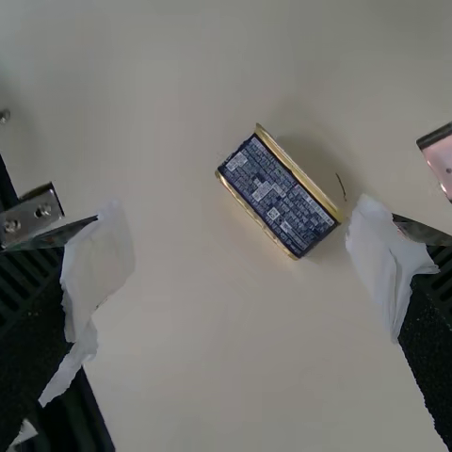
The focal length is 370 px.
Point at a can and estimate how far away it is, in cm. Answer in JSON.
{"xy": [275, 192], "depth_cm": 27.3}
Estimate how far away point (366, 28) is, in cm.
31.9
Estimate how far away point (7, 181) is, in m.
0.376
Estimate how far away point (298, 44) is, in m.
0.330
